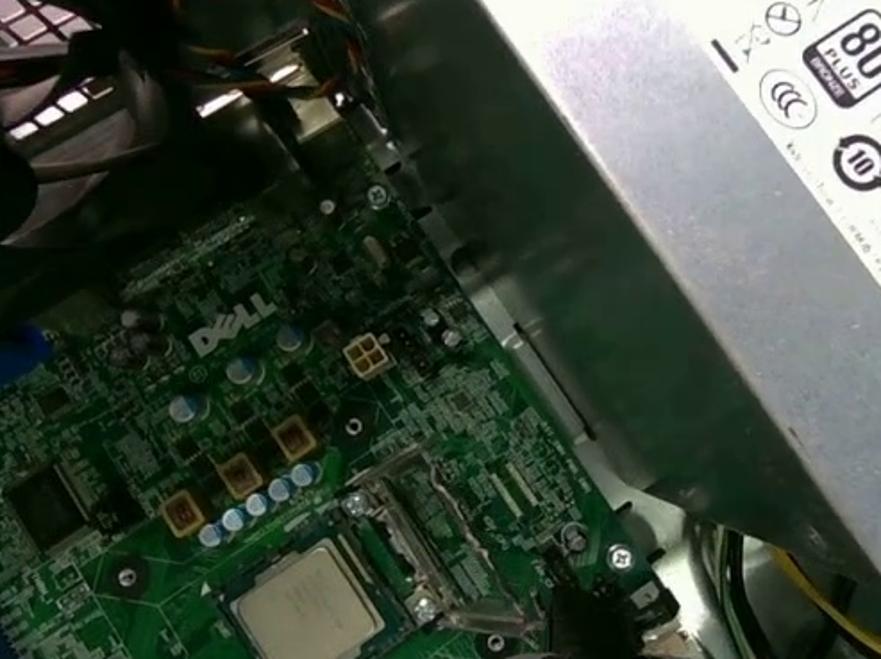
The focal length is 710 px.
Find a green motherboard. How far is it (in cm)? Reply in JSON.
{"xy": [277, 490], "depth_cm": 19.7}
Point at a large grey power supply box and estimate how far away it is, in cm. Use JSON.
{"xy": [769, 147], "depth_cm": 8.1}
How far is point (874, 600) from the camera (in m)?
0.224
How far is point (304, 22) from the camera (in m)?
0.182
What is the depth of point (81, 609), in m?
0.196
